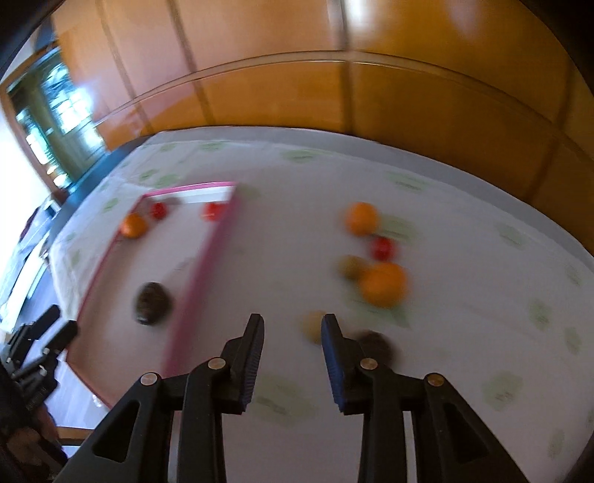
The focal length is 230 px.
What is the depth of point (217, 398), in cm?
6.0
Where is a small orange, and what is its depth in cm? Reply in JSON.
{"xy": [362, 220], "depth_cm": 22.4}
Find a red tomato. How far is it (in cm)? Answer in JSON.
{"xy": [382, 247], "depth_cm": 21.1}
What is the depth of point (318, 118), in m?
0.380
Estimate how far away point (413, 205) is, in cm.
25.5
